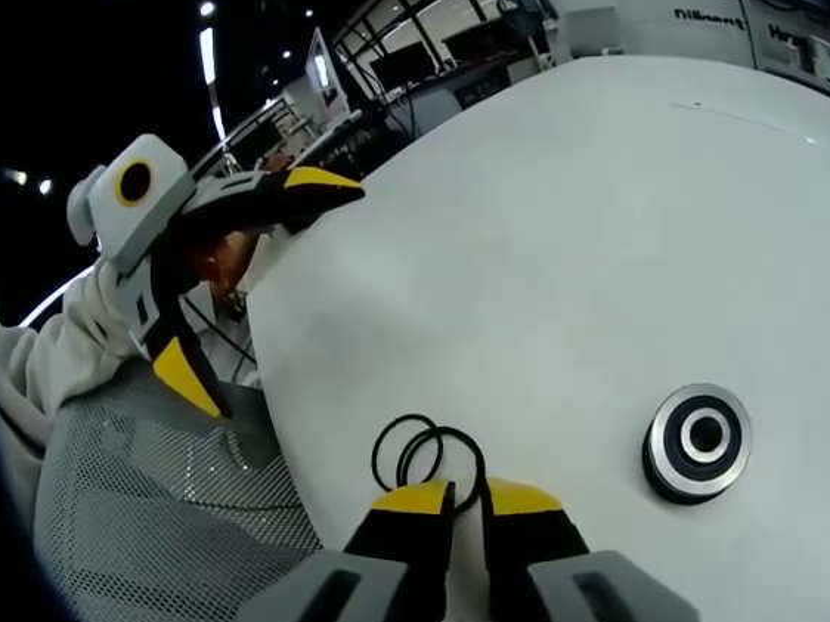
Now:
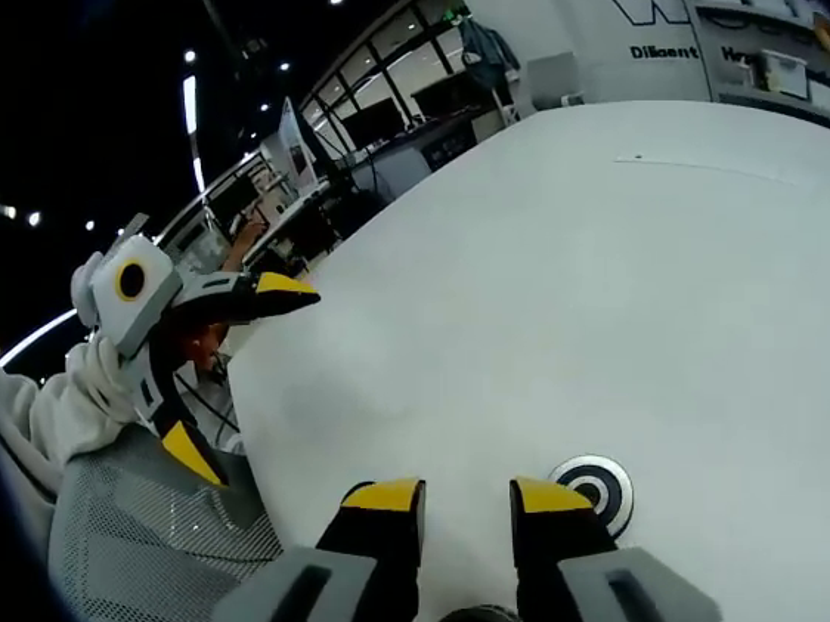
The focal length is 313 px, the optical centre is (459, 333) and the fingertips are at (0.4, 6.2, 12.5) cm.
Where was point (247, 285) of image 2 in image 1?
[274, 179]
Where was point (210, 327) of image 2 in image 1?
[227, 239]
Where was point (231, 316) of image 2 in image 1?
[252, 224]
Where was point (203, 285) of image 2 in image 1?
[220, 188]
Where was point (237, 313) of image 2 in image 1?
[260, 220]
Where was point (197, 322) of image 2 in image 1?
[211, 234]
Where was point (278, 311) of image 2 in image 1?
[310, 214]
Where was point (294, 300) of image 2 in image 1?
[332, 195]
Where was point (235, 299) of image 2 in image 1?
[259, 198]
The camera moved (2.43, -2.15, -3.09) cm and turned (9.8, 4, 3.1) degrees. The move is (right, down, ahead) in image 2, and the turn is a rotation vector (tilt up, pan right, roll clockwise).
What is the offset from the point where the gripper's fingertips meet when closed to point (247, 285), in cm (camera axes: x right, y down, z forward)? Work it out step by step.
Match in image 1: (274, 179)
Lens distortion: too large to triangulate
Depth by eye ≈ 18.7 cm
Right of the camera ≈ -15.4 cm
Down from the camera ≈ -3.4 cm
Offset = (right, down, depth) − fingertips = (-15.4, -3.4, 18.7) − (0.4, 6.2, 12.5) = (-15.8, -9.6, 6.2) cm
Would closing now pinch that exact spot? no
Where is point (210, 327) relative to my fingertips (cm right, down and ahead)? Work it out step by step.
Match in image 1: (227, 239)
Lens distortion: too large to triangulate
Depth by eye ≈ 20.2 cm
Right of the camera ≈ -21.0 cm
Down from the camera ≈ -0.5 cm
Offset = (right, down, depth) − fingertips = (-21.0, -0.5, 20.2) − (0.4, 6.2, 12.5) = (-21.4, -6.7, 7.7) cm
Would closing now pinch that exact spot? no
